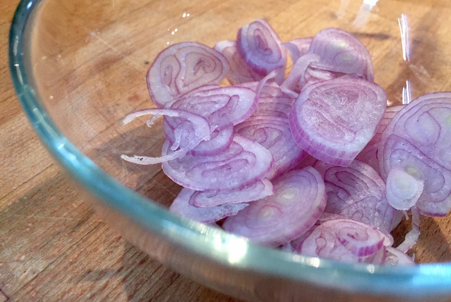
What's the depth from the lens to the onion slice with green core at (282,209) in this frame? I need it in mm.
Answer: approximately 158 mm
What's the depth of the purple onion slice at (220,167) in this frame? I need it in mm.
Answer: approximately 165 mm
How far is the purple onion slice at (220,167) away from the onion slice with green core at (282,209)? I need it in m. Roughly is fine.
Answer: approximately 0.02 m
